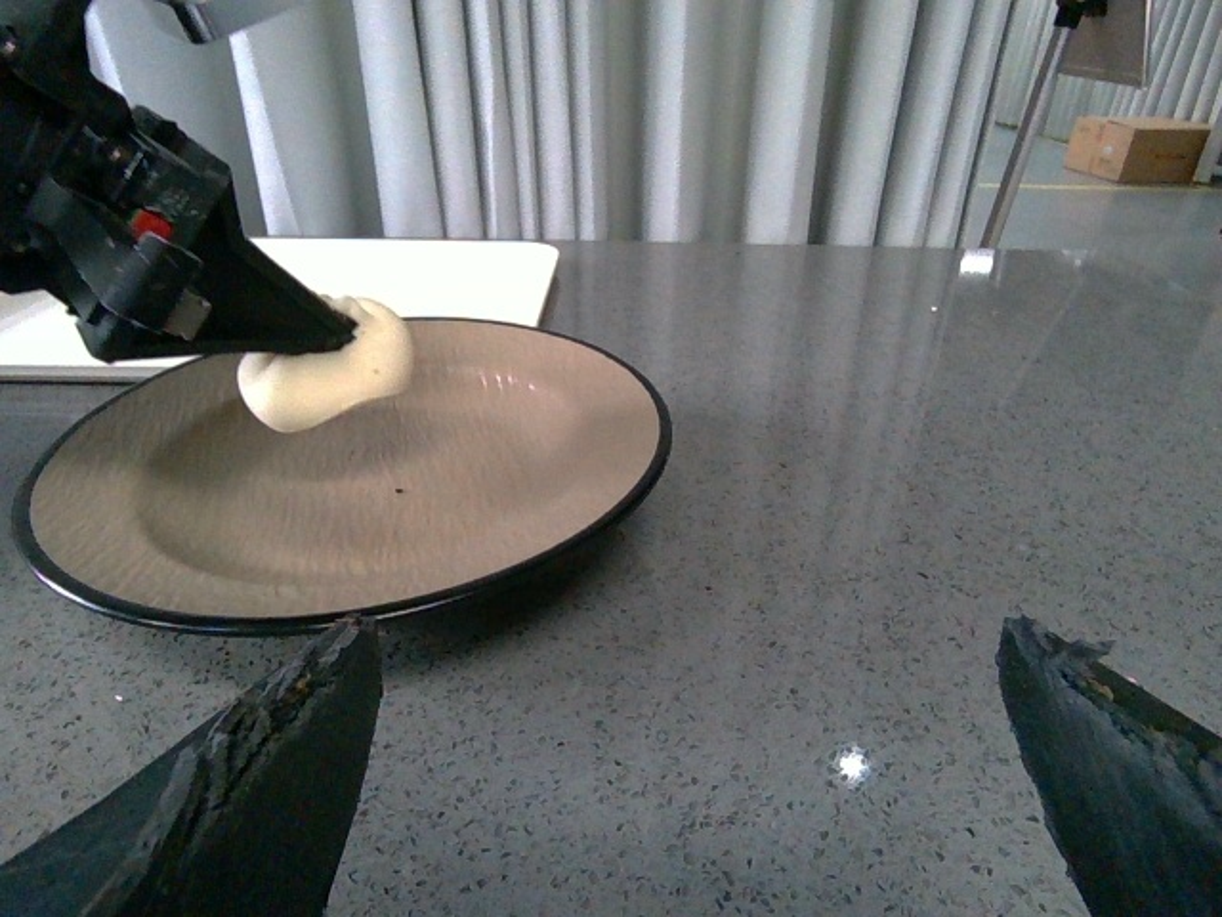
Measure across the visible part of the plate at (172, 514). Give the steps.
Physical size ≈ 20.8 cm
Opposite edges: (17, 539), (666, 418)
Size in pixels = √((666 − 17)² + (539 − 418)²) = 660 px
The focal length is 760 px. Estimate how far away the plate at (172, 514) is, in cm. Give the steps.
Depth = focal length × physical size ÷ size in pixels = 760 × 20.8 ÷ 660 = 24.0 cm
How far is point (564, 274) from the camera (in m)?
0.60
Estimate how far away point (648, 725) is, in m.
0.22
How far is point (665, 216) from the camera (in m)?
0.70
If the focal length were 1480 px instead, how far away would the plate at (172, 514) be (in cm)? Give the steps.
Depth = focal length × physical size ÷ size in pixels = 1480 × 20.8 ÷ 660 = 46.6 cm
